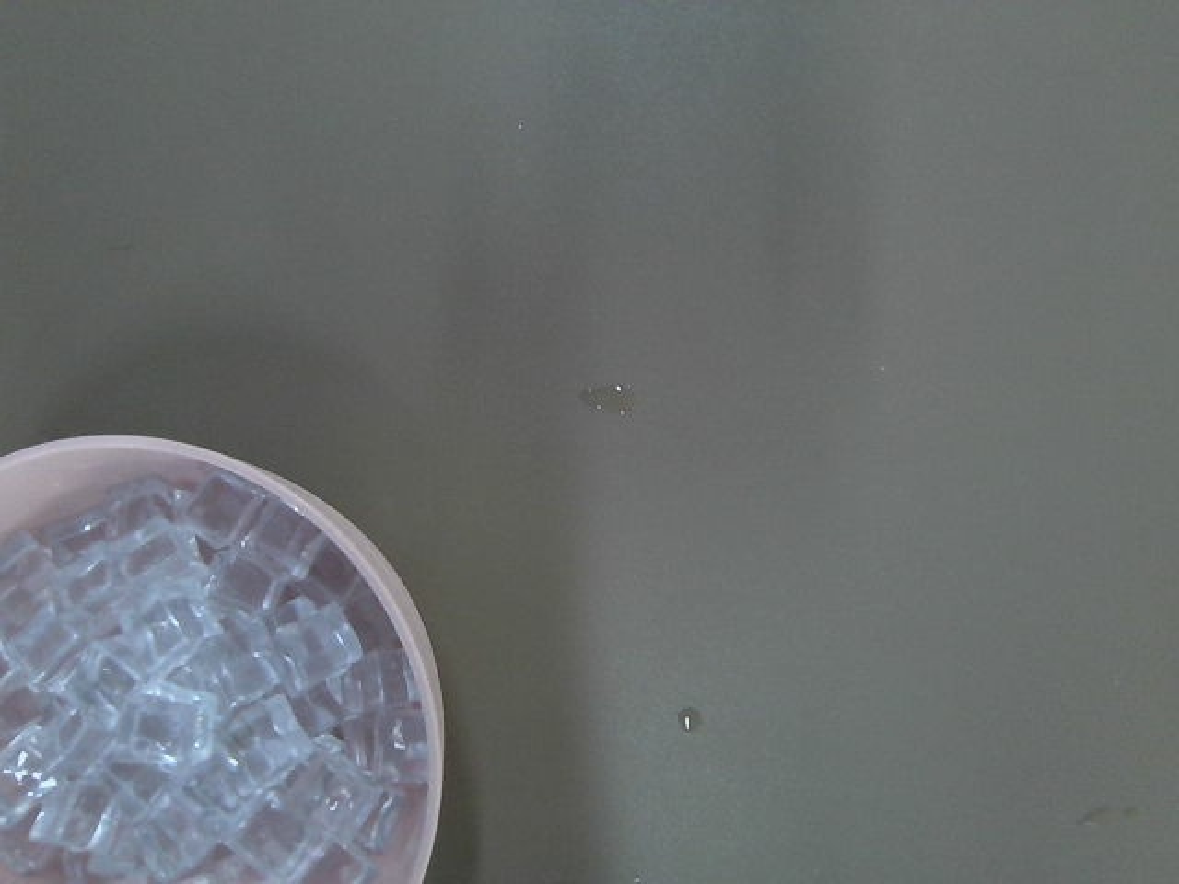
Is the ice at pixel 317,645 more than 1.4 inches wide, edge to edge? No.
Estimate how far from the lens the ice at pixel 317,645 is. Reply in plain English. From the viewpoint of this photo, the ice at pixel 317,645 is 11.7 inches away.
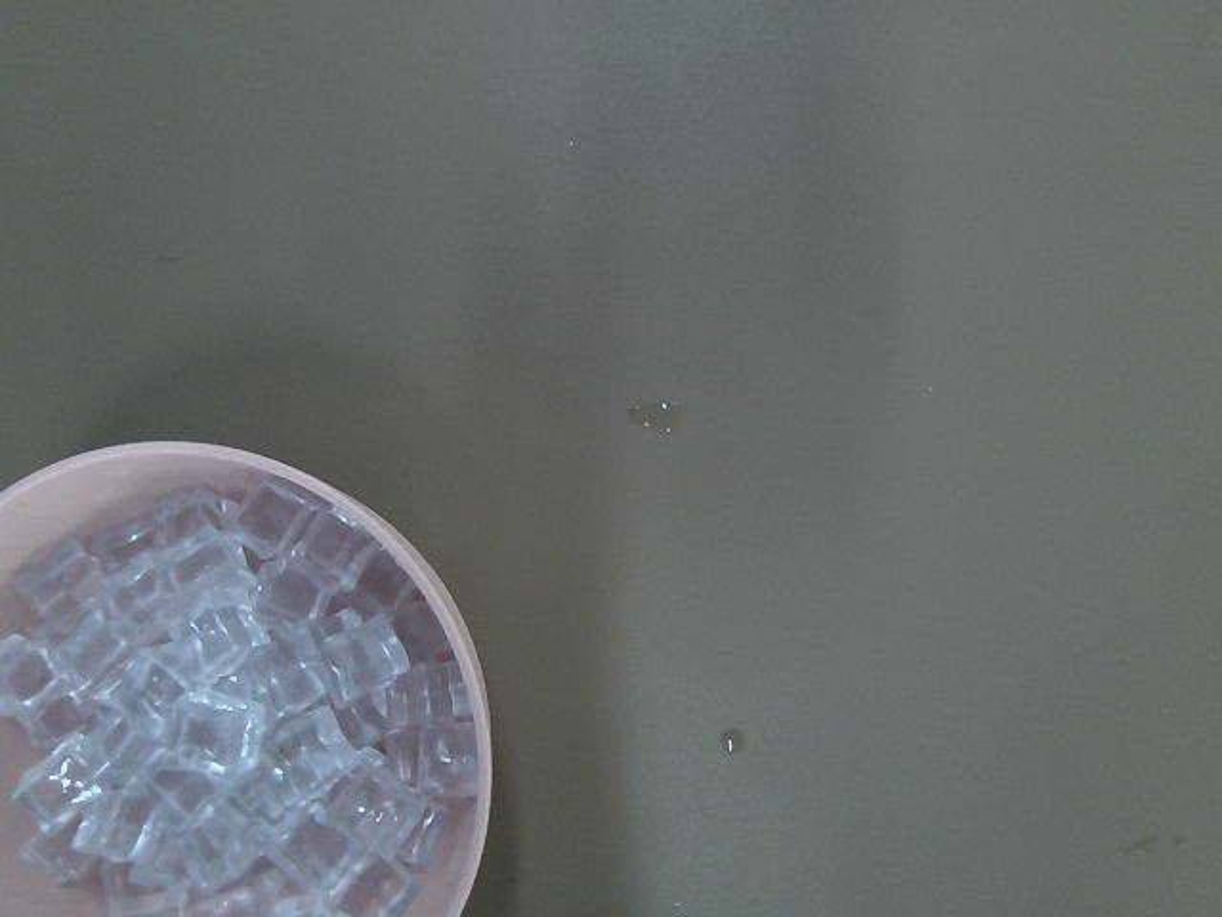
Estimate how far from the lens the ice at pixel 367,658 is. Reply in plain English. From the viewpoint of this photo, the ice at pixel 367,658 is 12.1 inches away.
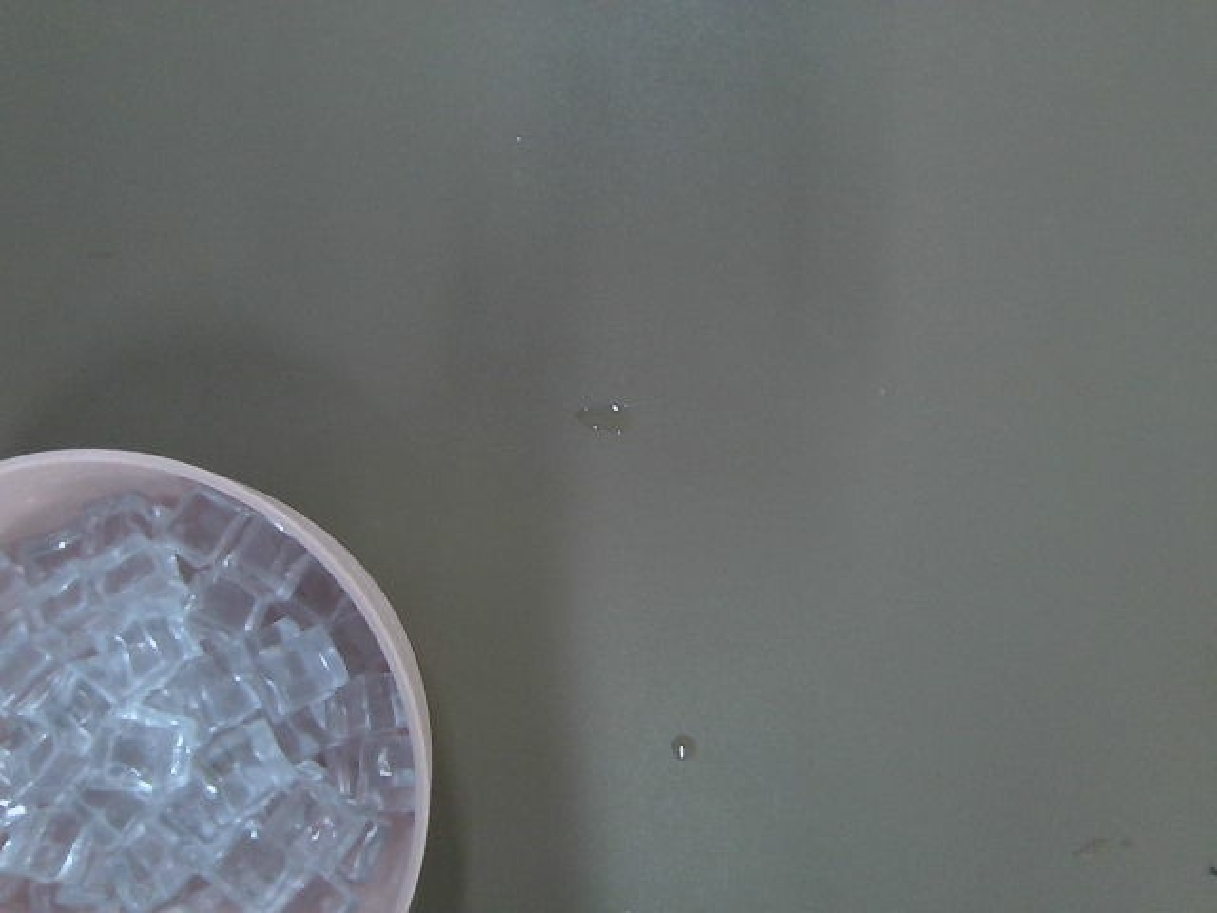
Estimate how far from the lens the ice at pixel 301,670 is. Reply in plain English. From the viewpoint of this photo, the ice at pixel 301,670 is 11.8 inches away.
